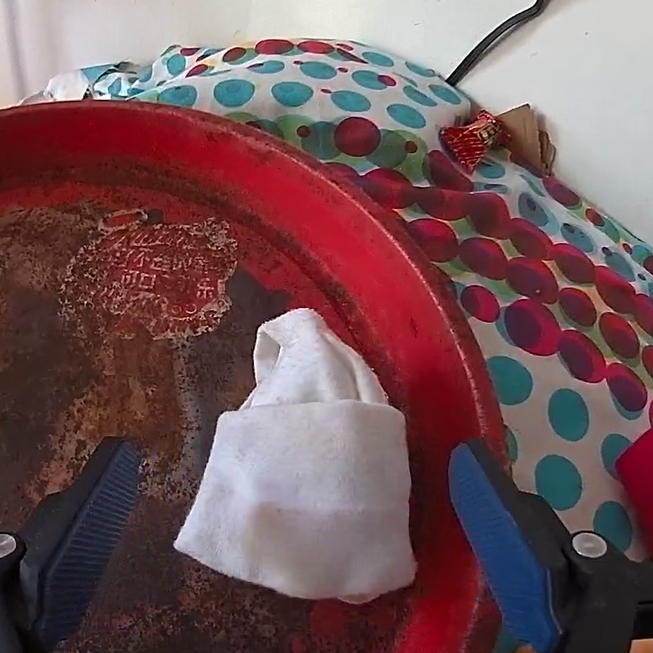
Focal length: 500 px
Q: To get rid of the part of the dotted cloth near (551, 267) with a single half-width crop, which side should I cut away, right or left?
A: right
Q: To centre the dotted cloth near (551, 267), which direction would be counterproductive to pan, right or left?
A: left
